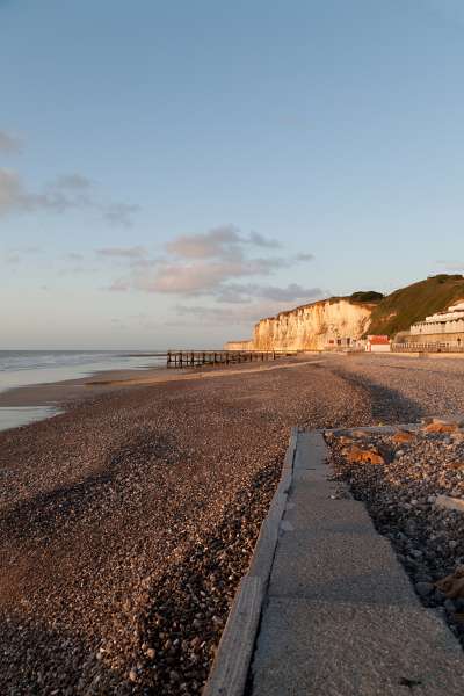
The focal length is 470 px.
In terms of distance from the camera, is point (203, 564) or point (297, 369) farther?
point (297, 369)

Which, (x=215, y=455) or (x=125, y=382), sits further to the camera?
(x=125, y=382)

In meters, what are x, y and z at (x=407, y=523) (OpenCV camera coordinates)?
(1.84, 1.84, 4.93)

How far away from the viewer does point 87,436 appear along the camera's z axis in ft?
43.1

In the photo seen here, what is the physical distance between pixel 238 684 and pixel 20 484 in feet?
24.6

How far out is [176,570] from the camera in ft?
14.2

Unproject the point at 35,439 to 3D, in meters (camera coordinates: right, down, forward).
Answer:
(-5.71, 2.64, 13.63)

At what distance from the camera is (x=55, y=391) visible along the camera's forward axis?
31.1m

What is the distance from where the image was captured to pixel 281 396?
18312 millimetres

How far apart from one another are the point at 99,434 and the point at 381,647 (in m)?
11.6

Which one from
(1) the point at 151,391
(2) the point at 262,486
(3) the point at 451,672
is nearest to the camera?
(3) the point at 451,672

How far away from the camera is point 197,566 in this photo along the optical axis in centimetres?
433

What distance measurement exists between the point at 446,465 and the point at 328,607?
442cm

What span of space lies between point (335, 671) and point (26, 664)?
8.30 feet

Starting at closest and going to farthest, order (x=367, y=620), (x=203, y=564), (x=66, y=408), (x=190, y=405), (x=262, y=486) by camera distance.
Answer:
1. (x=367, y=620)
2. (x=203, y=564)
3. (x=262, y=486)
4. (x=190, y=405)
5. (x=66, y=408)

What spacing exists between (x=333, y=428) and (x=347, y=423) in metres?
0.83

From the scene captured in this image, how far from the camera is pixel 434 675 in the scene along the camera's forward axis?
2496 mm

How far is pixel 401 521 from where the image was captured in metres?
5.03

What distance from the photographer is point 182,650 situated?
313 cm

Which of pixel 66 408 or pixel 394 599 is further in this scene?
pixel 66 408

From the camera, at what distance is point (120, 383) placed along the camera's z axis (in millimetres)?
36750

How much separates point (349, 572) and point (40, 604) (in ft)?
9.63

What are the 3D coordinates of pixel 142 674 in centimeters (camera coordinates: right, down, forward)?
(-58, 211, 303)
